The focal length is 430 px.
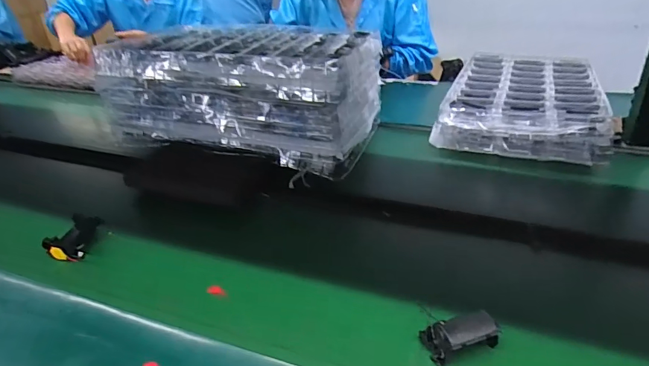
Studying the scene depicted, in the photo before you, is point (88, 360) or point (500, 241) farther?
point (500, 241)

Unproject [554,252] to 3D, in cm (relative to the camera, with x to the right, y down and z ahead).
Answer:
(32.2, 9.7, 60.1)

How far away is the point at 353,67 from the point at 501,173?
0.37 metres

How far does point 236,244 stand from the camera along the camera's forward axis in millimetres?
726

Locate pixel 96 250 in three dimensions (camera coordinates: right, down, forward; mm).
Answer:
(-328, 97, 617)

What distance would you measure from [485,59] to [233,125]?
0.71 m

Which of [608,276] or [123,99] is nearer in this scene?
[608,276]

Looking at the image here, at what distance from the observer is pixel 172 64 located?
74.7cm

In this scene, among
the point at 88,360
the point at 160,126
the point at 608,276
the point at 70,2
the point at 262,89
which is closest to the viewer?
the point at 88,360

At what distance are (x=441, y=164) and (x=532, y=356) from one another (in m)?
0.44

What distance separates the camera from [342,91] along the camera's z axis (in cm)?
69.8

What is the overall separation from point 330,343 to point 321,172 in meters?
0.32

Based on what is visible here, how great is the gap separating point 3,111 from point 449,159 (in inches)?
53.96

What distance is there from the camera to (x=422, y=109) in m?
1.34

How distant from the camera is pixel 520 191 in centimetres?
86.9

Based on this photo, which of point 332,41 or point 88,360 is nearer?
point 88,360

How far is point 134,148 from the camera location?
0.88 metres

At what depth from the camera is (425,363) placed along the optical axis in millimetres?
450

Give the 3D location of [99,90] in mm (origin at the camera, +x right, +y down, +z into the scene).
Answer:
(-433, -178, 825)

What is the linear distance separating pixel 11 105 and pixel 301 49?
44.18 inches

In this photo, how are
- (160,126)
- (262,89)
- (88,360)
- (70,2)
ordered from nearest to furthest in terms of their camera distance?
(88,360)
(262,89)
(160,126)
(70,2)

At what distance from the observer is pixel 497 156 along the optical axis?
2.678 feet

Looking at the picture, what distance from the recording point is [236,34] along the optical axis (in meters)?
0.90
